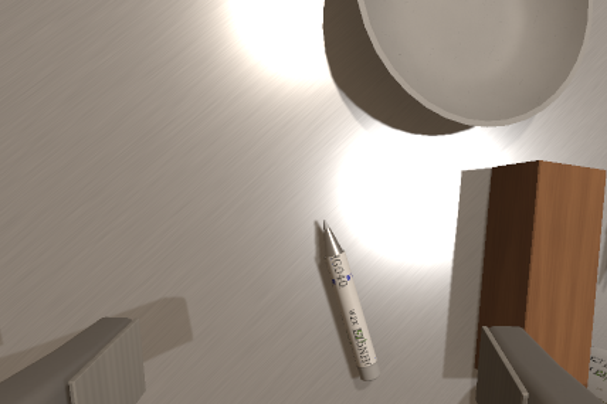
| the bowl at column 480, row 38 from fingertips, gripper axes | 80mm right, 100mm up, 174mm forward |
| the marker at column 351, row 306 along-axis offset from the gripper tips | 113mm |
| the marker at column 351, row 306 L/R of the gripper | right |
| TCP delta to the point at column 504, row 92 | 92mm right, 71mm up, 163mm forward |
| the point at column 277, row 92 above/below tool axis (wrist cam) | 70mm up |
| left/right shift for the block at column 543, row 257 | 106mm right |
